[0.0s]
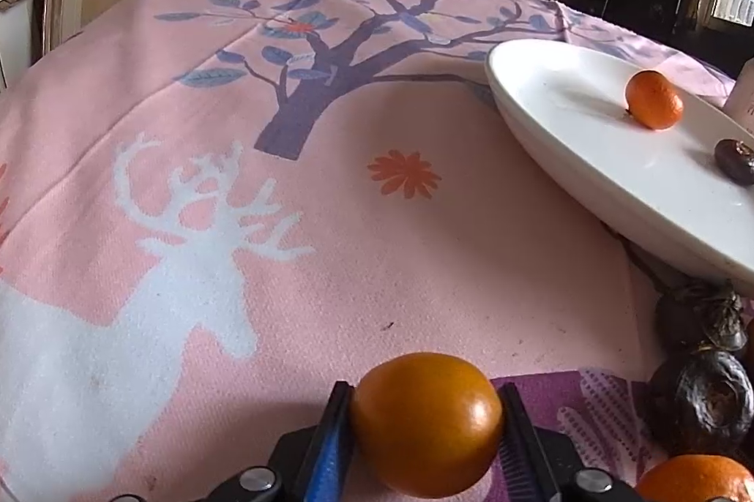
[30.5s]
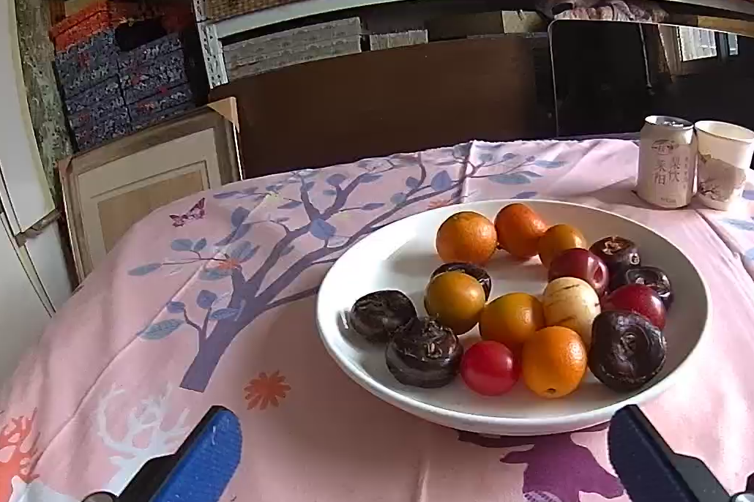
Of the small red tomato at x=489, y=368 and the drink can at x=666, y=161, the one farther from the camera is the drink can.
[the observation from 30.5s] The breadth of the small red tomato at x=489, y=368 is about 3 cm.
